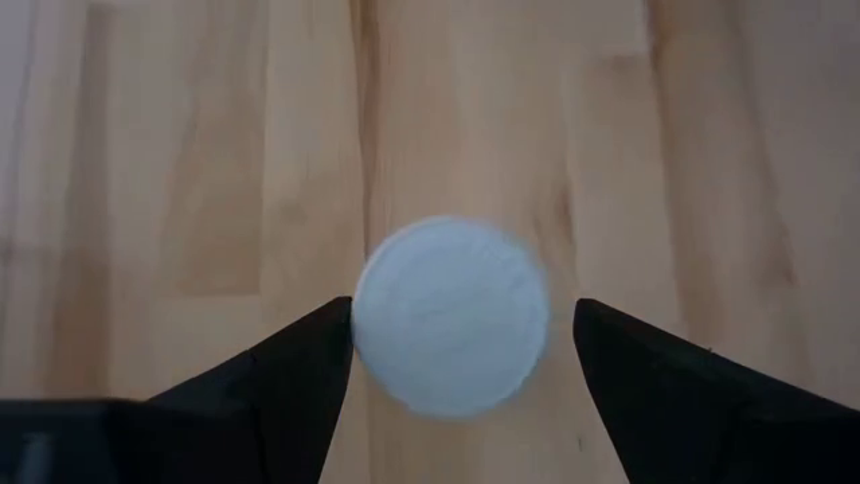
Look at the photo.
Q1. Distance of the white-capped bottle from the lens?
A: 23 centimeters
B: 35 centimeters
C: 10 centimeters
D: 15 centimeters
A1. C: 10 centimeters

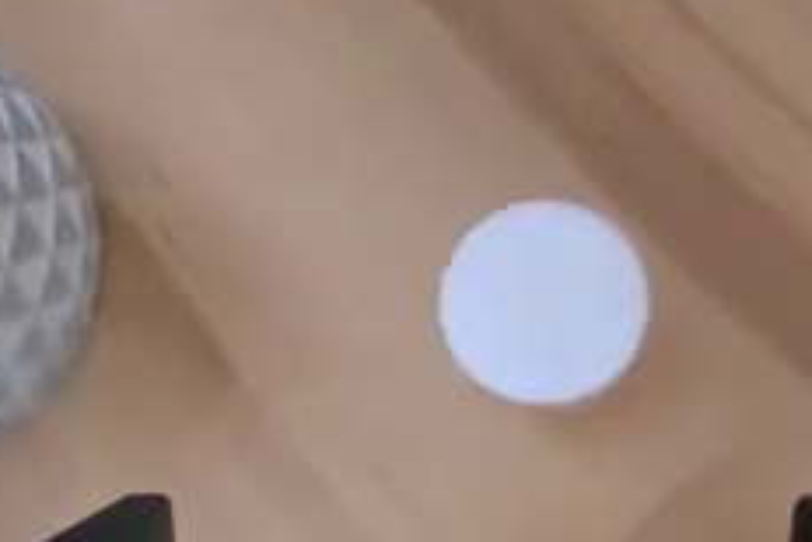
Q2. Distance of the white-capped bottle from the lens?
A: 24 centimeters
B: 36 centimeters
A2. A: 24 centimeters

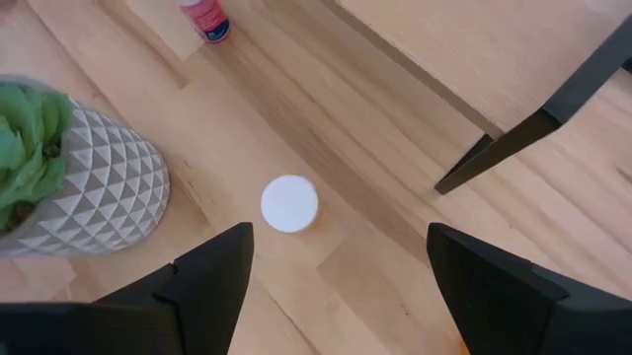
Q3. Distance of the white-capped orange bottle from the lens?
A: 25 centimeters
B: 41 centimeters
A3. A: 25 centimeters

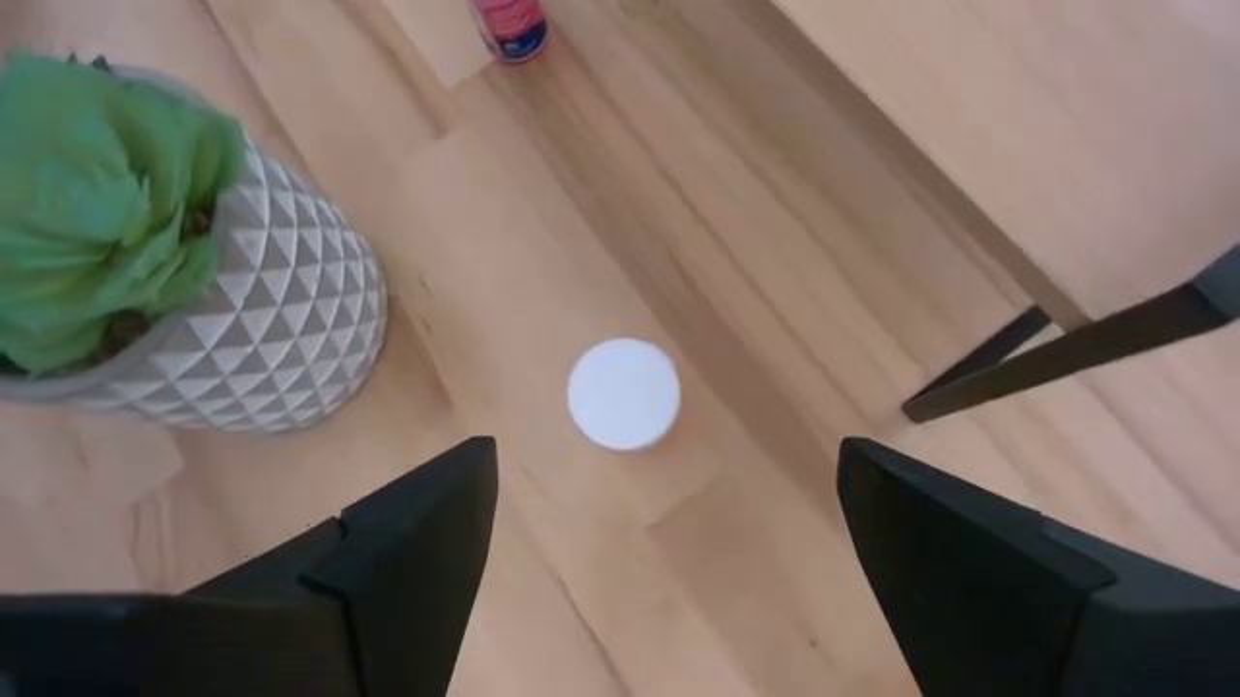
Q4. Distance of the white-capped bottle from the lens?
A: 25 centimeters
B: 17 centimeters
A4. A: 25 centimeters

